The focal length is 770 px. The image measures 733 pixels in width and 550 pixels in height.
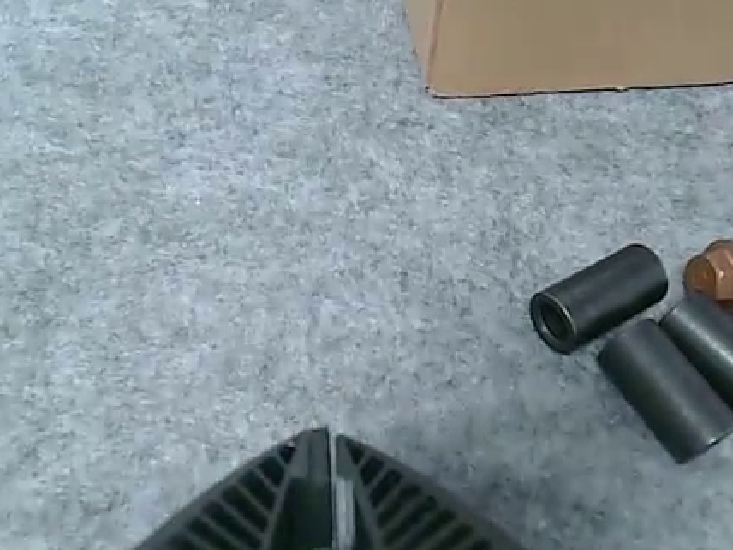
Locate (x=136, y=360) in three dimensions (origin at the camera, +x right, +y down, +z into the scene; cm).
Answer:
(-6.0, 2.2, 20.0)

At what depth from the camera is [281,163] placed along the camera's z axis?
241 millimetres

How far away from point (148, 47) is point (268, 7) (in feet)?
0.148

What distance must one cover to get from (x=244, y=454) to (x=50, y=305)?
6.8 centimetres

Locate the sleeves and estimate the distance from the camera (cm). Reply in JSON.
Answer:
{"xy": [667, 388], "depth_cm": 18.8}

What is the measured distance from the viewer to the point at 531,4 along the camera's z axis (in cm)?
23.3

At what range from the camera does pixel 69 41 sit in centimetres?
26.4

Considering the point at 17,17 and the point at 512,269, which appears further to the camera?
the point at 17,17

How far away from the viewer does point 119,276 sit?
0.214 m

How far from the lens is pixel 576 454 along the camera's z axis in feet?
0.631

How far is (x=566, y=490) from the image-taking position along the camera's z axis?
18.7cm

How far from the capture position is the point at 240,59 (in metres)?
0.266

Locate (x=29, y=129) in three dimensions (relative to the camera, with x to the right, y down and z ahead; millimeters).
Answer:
(-103, -44, 242)

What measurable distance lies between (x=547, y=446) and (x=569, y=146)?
10.5 centimetres

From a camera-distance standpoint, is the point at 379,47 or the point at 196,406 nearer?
the point at 196,406

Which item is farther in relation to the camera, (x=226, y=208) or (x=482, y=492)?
(x=226, y=208)

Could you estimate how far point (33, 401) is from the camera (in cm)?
19.2

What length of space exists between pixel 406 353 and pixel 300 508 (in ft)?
0.307
